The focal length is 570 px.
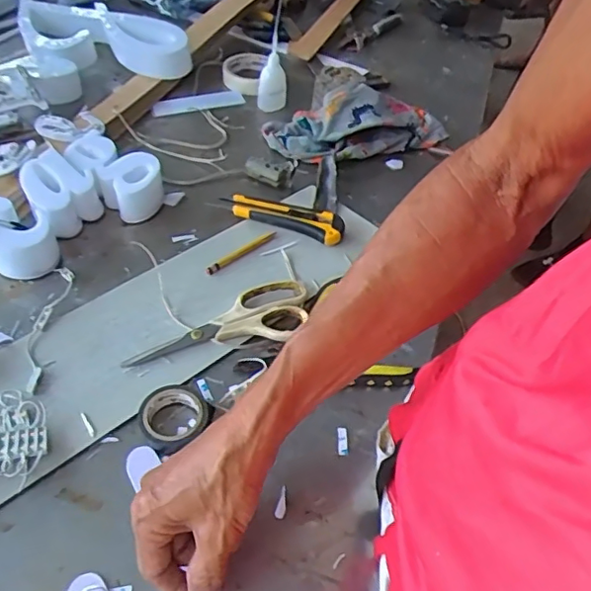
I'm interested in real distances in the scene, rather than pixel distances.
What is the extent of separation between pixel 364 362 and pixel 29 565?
10.91 inches

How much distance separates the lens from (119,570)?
15.92 inches

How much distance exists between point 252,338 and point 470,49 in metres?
0.817

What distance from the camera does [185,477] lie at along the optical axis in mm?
355

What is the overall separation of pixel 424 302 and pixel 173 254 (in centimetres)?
33.9

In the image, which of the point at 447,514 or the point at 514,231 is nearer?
the point at 447,514

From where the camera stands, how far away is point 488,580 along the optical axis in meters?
0.242

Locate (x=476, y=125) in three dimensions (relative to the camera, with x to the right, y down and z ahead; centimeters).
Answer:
(29.4, -27.6, 91.8)

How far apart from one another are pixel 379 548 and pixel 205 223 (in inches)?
15.94

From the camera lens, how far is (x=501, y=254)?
1.242 feet

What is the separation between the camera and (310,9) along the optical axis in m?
1.101

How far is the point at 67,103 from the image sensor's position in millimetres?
815

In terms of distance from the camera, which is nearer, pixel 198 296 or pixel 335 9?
pixel 198 296

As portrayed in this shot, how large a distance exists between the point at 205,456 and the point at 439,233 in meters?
0.206

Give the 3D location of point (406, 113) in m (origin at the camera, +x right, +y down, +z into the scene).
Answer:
(0.157, -0.258, 0.801)

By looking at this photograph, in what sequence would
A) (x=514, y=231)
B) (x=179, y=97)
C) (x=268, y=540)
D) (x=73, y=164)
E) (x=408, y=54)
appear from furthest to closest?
(x=408, y=54), (x=179, y=97), (x=73, y=164), (x=268, y=540), (x=514, y=231)

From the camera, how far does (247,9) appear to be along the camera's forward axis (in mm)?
1029

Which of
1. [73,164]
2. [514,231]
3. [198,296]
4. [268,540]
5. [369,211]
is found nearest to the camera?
[514,231]

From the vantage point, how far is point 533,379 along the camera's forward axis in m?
0.245

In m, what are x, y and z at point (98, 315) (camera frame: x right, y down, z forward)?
(-0.192, 0.020, 0.552)

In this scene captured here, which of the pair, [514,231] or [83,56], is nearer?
[514,231]

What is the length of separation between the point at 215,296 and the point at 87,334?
5.11 inches

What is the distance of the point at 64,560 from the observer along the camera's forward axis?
405 mm
